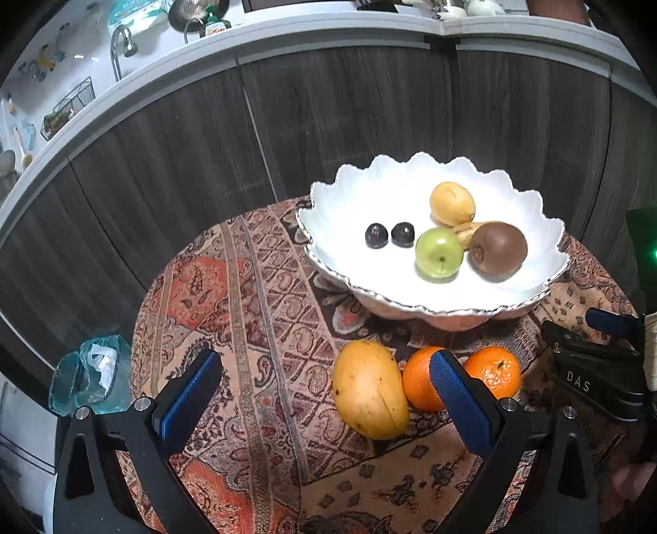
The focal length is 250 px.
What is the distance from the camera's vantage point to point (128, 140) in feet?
1.02

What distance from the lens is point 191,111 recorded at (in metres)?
0.33

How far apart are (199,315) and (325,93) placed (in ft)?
1.41

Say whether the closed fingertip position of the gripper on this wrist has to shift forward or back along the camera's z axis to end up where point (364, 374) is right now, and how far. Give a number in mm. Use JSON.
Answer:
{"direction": "forward", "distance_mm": 25}

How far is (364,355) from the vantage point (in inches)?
6.50

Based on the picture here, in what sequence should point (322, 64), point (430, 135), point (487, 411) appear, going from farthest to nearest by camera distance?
point (430, 135) → point (322, 64) → point (487, 411)

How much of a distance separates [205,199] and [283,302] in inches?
13.10

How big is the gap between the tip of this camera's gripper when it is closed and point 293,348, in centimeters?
9.3

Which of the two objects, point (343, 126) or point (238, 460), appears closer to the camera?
point (238, 460)

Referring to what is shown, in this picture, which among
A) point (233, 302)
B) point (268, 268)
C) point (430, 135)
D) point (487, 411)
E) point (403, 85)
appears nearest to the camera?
point (487, 411)

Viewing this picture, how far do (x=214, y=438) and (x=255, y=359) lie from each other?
3.21 inches

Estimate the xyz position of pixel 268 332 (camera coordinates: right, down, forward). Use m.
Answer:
(-0.054, 0.051, 0.231)

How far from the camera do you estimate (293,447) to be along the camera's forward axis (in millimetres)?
152

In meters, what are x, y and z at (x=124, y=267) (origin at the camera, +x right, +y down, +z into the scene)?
(-0.489, -0.027, 0.469)

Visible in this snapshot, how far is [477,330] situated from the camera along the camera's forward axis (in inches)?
7.56

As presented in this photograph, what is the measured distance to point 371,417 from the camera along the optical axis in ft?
0.46

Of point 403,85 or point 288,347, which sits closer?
point 288,347

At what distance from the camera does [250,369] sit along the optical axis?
0.670ft

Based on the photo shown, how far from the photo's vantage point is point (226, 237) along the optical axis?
0.37 metres

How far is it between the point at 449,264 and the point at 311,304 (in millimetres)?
137

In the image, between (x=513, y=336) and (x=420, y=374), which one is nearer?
(x=420, y=374)

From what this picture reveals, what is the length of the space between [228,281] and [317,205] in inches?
5.49

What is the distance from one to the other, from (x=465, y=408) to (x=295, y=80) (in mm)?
500

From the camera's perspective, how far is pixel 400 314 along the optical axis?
167 millimetres

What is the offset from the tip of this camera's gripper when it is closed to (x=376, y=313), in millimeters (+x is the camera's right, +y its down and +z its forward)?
(38, -9, 53)

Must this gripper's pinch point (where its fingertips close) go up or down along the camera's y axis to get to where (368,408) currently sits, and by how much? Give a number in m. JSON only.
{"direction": "down", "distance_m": 0.047}

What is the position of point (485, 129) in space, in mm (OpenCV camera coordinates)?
(330, -307, 374)
